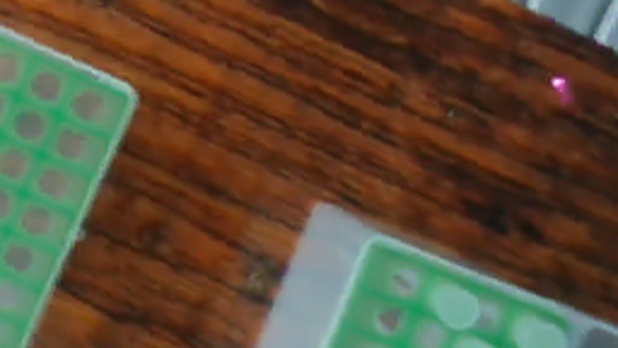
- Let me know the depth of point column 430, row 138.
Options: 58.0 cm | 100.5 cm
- 58.0 cm
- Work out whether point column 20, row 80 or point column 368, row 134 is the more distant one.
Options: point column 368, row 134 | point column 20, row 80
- point column 368, row 134
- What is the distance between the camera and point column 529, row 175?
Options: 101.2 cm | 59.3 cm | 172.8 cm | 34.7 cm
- 59.3 cm
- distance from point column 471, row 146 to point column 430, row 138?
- 2.2 cm
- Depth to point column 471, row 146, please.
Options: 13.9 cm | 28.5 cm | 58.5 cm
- 58.5 cm
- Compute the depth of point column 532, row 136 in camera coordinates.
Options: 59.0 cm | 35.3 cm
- 59.0 cm
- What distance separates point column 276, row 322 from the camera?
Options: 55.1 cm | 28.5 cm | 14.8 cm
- 55.1 cm
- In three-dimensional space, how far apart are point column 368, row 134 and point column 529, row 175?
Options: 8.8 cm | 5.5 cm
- 8.8 cm
